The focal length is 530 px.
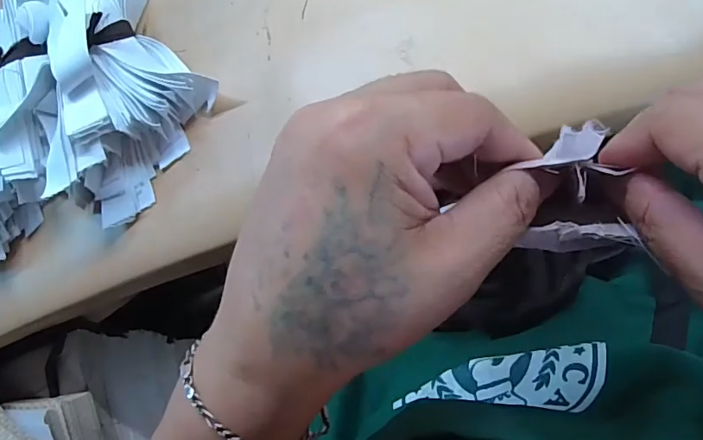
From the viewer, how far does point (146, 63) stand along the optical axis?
0.388m

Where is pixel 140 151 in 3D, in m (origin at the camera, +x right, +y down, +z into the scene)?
(-0.171, -0.056, 0.401)

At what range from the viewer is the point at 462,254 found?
0.136m

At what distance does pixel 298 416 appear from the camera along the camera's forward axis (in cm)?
14.6

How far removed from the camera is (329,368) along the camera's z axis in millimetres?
134

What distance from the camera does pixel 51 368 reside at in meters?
0.566

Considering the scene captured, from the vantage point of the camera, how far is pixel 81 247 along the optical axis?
1.385 ft

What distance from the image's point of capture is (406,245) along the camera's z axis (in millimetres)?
130

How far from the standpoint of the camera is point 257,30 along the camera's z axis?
390mm

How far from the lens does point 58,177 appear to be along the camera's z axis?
35.8 centimetres
